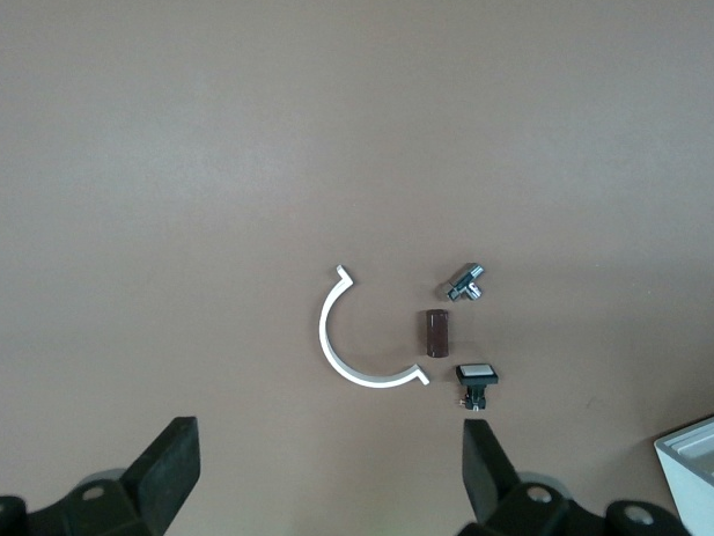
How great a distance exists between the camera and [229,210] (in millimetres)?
595

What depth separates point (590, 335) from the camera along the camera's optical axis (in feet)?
2.06

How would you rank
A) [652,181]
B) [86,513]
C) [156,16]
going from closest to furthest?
[86,513]
[156,16]
[652,181]

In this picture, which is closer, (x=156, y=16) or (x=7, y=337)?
(x=156, y=16)

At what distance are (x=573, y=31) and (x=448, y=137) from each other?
206mm

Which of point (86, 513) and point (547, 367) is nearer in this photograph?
point (86, 513)

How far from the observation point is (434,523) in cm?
66.1

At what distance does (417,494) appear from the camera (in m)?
0.65

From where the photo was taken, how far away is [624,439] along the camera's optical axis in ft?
2.13

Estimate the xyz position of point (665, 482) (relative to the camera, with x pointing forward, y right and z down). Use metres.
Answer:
(0.659, 0.463, 0.321)

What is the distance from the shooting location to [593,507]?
2.174 ft

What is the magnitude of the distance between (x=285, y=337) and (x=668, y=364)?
0.55m

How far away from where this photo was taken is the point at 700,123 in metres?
0.59

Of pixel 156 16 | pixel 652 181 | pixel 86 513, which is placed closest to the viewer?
pixel 86 513

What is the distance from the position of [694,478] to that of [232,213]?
68.9 centimetres

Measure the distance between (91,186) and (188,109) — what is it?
0.16 meters

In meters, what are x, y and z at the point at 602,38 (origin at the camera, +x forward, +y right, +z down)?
(0.574, 0.315, -0.295)

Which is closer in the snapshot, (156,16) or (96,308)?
(156,16)

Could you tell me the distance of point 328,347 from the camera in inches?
23.62

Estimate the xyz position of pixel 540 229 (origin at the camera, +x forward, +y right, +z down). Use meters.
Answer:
(0.606, 0.249, -0.052)

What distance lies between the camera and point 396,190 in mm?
596

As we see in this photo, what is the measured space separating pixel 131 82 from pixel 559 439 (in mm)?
764

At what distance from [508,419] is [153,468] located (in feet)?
2.02
